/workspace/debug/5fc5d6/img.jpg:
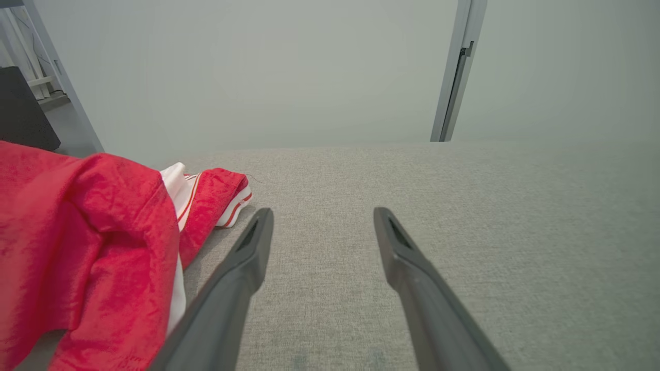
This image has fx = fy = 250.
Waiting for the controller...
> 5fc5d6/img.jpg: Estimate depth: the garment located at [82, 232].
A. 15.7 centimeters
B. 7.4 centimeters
A. 15.7 centimeters
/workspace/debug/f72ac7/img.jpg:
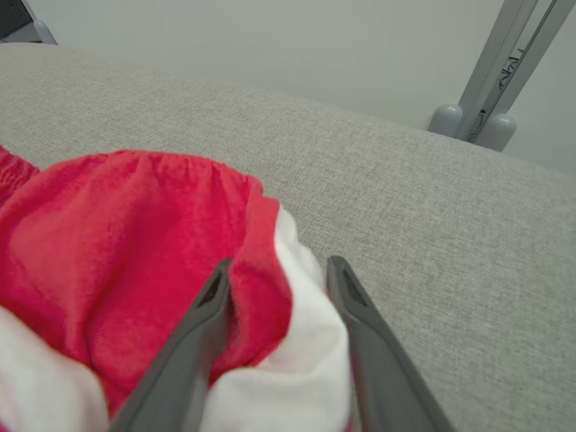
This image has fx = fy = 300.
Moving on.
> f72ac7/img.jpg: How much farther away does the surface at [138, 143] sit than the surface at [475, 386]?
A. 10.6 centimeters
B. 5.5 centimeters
A. 10.6 centimeters
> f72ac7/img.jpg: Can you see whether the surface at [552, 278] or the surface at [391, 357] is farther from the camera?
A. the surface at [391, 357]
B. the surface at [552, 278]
B. the surface at [552, 278]
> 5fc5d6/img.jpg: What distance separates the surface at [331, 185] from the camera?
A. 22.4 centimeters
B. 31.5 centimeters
B. 31.5 centimeters
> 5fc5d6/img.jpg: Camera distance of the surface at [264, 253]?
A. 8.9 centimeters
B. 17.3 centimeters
A. 8.9 centimeters
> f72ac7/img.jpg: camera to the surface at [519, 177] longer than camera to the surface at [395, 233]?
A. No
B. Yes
B. Yes
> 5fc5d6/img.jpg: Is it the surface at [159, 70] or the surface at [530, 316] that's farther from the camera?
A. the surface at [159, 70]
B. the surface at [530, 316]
A. the surface at [159, 70]
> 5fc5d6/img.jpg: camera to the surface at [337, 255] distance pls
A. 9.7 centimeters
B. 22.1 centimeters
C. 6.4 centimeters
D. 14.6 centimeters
B. 22.1 centimeters
